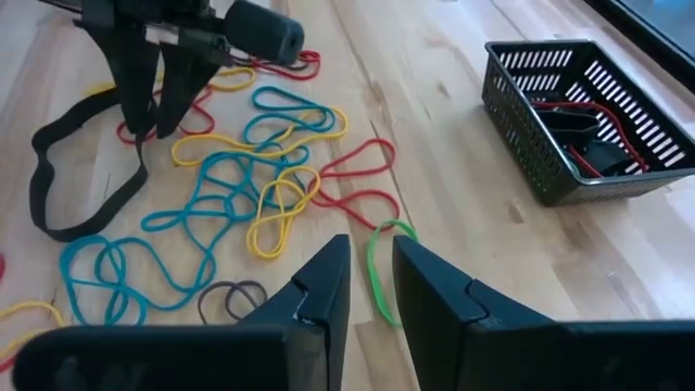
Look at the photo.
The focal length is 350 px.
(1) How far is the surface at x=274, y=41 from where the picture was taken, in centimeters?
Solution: 22.3 cm
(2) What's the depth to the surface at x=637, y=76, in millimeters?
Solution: 389 mm
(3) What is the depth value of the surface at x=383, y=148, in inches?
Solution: 11.7 in
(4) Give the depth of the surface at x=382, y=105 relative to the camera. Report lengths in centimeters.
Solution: 32.7 cm
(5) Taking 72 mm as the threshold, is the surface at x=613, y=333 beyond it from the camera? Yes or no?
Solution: No
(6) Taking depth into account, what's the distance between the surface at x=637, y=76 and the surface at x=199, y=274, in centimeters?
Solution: 48.3 cm
